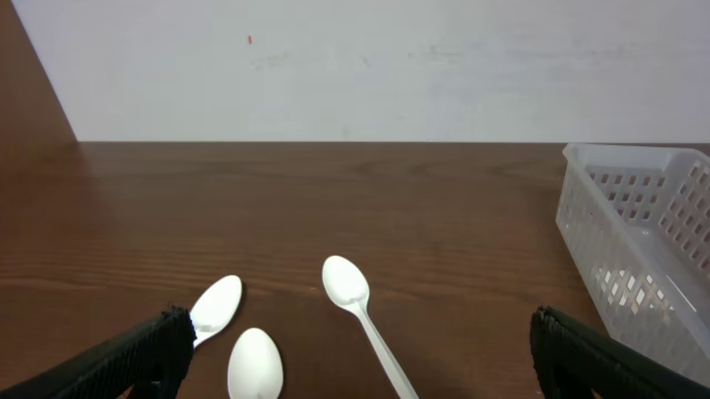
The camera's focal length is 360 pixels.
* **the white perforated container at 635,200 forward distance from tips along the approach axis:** 27.9 cm
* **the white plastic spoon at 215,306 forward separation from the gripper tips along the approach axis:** 16.3 cm
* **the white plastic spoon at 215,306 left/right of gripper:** left
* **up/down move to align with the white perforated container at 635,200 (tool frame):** down by 9.8 cm
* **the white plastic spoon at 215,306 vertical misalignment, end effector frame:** down by 14.2 cm
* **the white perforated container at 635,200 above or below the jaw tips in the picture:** above
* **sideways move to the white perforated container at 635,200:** right by 30.2 cm
